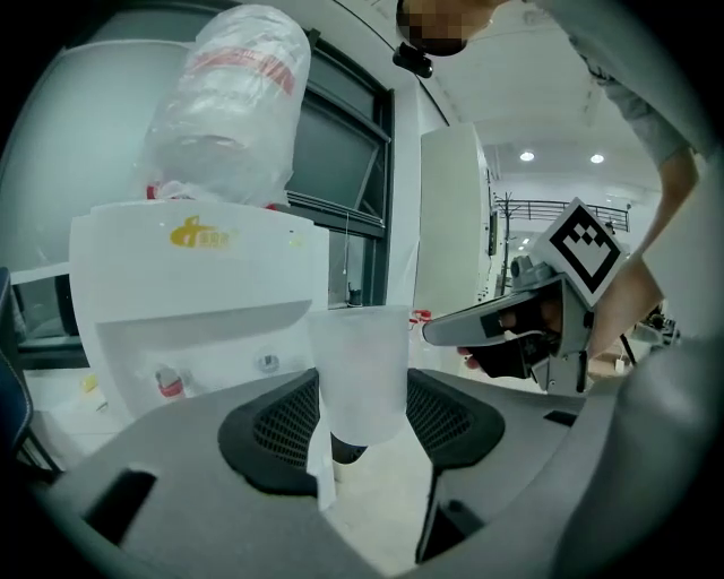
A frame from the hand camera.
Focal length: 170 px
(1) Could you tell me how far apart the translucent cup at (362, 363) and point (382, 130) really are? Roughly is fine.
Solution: Around 167 cm.
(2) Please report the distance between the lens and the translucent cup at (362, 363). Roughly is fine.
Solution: Around 7 cm.
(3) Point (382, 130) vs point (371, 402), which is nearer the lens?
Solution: Point (371, 402).
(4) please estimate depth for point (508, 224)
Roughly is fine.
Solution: Around 203 cm.
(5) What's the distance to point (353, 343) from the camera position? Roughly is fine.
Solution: Around 7 cm.
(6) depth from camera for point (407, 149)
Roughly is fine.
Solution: Around 114 cm.
